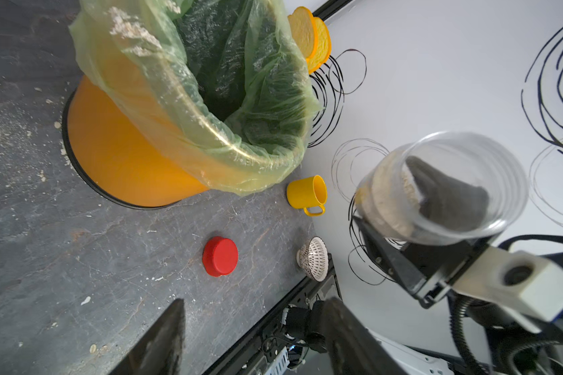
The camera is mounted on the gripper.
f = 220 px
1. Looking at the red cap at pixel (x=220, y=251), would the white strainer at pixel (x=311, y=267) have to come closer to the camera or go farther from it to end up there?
closer
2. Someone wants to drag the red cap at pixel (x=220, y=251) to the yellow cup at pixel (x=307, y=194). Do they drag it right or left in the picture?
right
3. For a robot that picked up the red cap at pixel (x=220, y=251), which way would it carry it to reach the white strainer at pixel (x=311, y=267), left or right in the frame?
right
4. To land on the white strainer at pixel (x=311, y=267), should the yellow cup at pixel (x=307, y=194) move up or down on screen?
down
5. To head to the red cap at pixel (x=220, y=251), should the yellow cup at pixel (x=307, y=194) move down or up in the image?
down
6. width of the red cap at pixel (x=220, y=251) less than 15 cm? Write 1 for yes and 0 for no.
1
